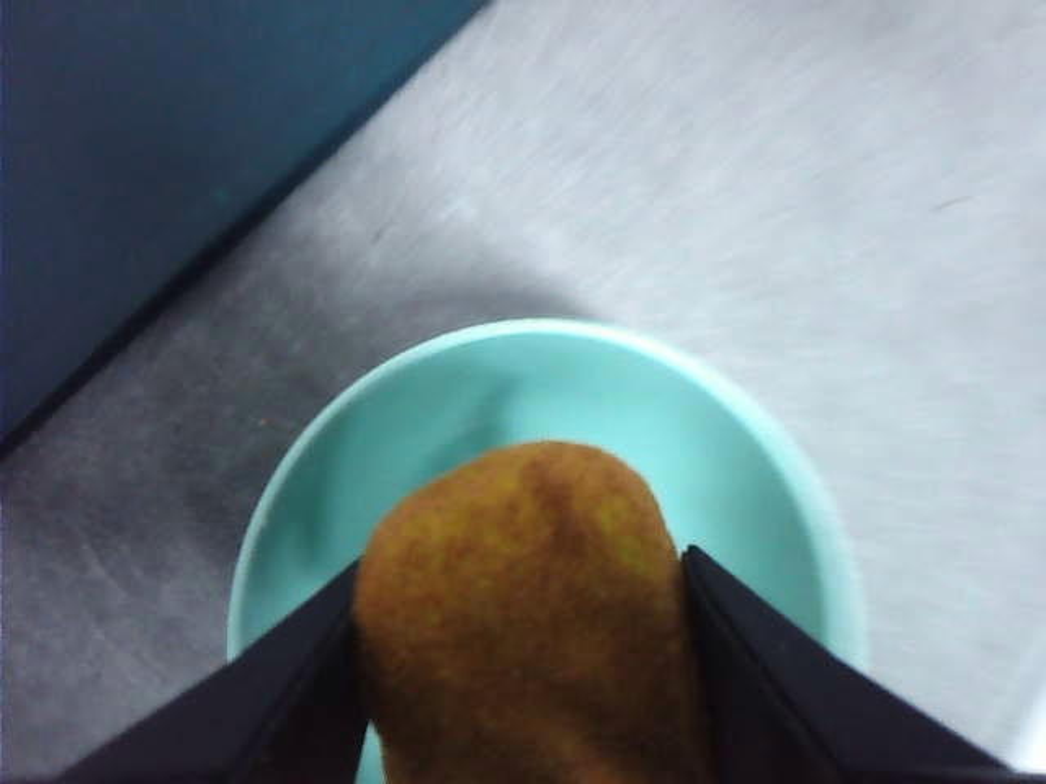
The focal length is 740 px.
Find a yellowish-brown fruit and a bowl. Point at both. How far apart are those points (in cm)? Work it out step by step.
Yellowish-brown fruit: pixel (520, 605), depth ≈ 9.3 cm
Bowl: pixel (474, 391), depth ≈ 17.4 cm
Difference across the image ≈ 3.0 cm
Depth difference = 17.4 - 9.3 = 8.1 cm
Total distance = sqrt(difference across the image^2 + depth difference^2) = sqrt(3.0^2 + 8.1^2) = 8.6 cm
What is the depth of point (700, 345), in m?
0.218
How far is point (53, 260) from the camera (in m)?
0.192
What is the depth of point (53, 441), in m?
0.188
